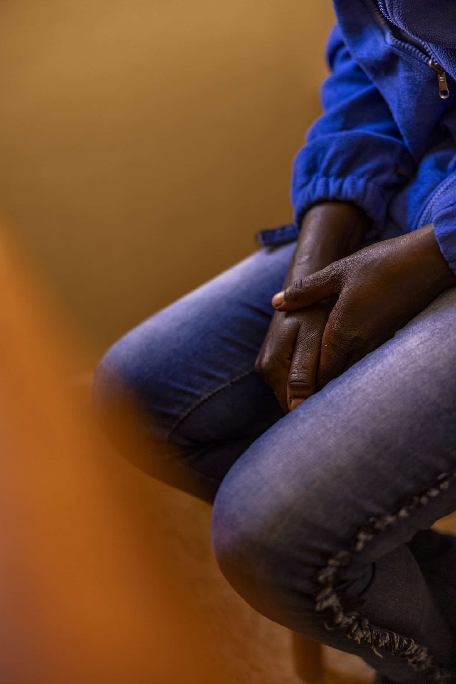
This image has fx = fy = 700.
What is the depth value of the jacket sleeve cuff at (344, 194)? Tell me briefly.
Looks like 0.701 meters.

